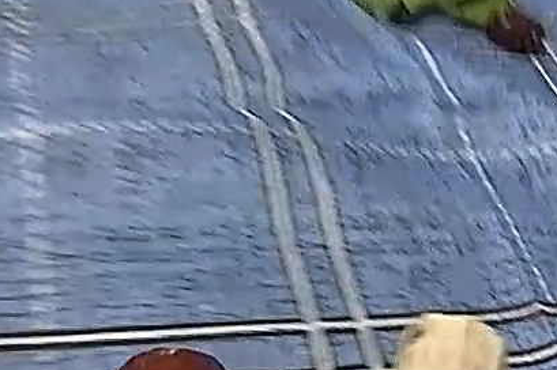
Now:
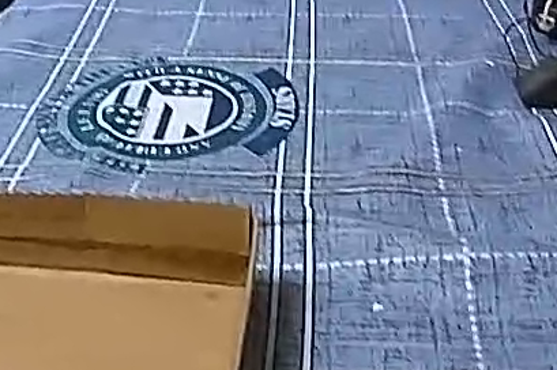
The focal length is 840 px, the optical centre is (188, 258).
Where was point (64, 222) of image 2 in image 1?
out of view
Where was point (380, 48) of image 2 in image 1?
out of view
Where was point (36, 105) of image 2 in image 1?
out of view
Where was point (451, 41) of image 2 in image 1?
out of view
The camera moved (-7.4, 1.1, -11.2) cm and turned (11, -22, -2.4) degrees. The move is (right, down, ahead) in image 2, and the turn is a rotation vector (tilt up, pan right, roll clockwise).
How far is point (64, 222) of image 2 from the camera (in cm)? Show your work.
Same point in image 1: out of view, so can't triangulate
Estimated depth: about 36.7 cm
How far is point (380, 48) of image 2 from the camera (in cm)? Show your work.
Same point in image 1: out of view, so can't triangulate
Estimated depth: about 55.8 cm
